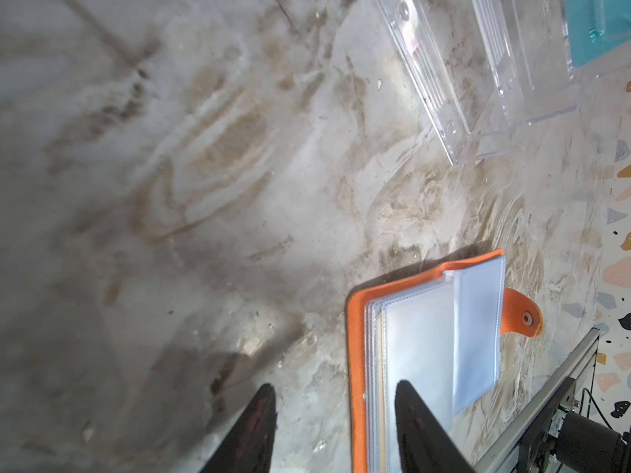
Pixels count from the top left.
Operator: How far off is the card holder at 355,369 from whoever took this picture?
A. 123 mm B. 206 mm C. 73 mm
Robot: A.
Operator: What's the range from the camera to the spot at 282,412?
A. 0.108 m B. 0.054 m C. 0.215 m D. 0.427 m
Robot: A.
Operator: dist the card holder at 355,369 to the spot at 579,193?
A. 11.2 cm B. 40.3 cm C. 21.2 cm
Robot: B.
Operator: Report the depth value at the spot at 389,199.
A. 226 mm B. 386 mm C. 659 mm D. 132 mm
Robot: D.
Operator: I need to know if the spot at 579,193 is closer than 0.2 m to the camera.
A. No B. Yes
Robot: A.
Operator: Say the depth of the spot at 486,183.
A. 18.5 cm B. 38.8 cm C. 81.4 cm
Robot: A.
